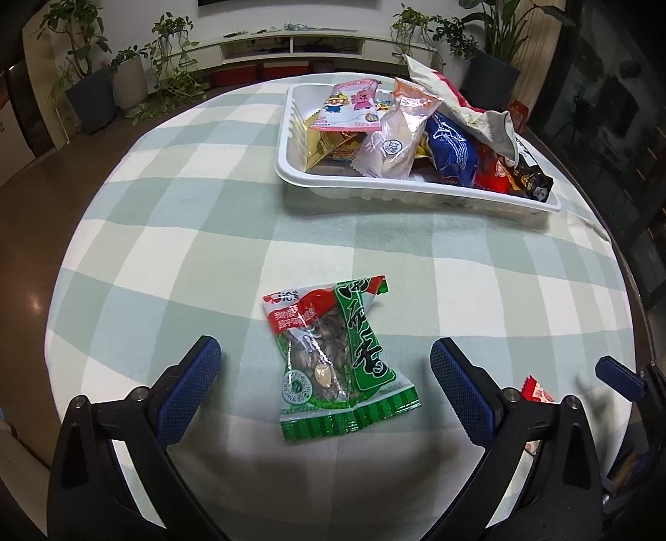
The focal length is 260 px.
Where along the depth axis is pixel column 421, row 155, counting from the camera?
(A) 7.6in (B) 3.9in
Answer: A
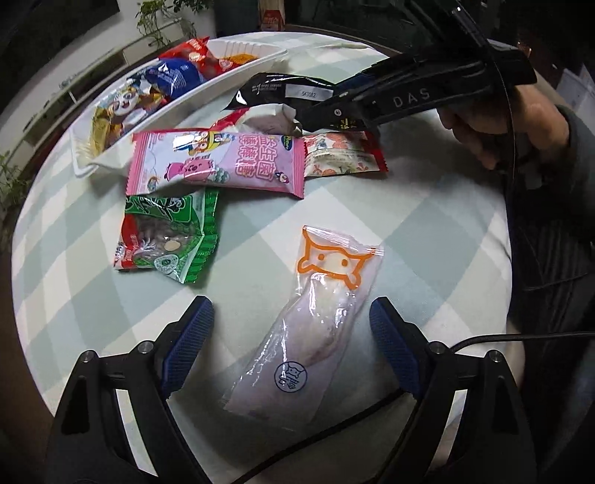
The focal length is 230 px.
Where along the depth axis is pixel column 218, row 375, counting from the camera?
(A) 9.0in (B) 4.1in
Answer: B
